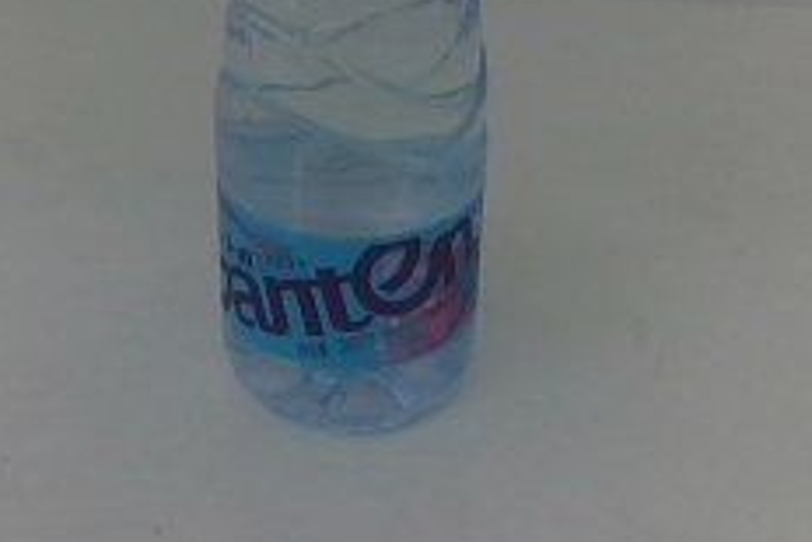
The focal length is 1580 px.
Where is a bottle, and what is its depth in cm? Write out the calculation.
Position in the image: (348, 124)
Edge pixels: (218, 82), (484, 82)
Apparent size = 484 - 218 = 266 px
True size ~ 6.1 cm
Distance from the camera = focal length * true size / apparent size = 1580 * 6.1 / 266 = 36.2 cm
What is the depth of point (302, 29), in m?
0.339
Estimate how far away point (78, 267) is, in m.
0.452
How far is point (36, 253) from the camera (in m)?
0.459
